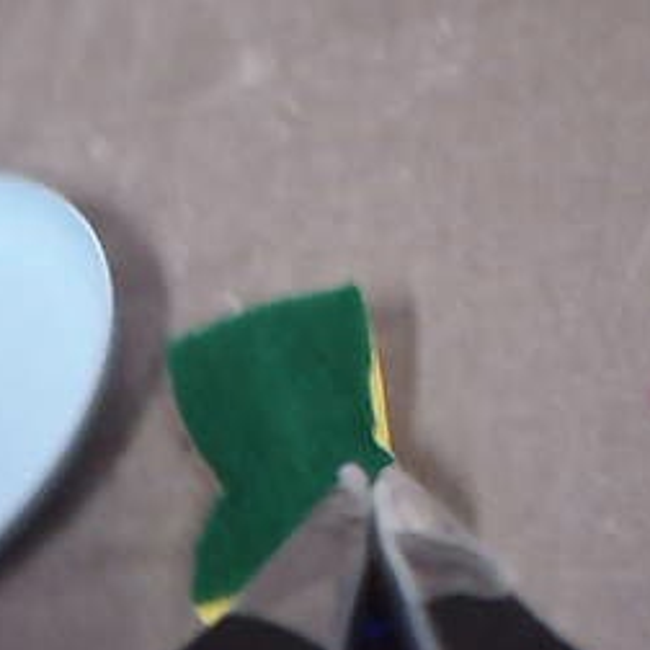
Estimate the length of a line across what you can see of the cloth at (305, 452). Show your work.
True size ≈ 5.6 cm
Opposite edges: (207, 461), (385, 445)
Apparent size = √((385 - 207)² + (461 - 445)²) = 179 px
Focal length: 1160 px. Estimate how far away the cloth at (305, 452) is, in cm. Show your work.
Distance from the camera = focal length · true size / apparent size = 1160 · 5.6 / 179 = 36.3 cm
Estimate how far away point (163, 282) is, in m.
0.44
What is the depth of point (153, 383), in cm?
41.3
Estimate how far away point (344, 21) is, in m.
0.50
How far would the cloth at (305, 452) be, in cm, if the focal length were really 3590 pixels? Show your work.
Distance from the camera = focal length · true size / apparent size = 3590 · 5.6 / 179 = 112.3 cm
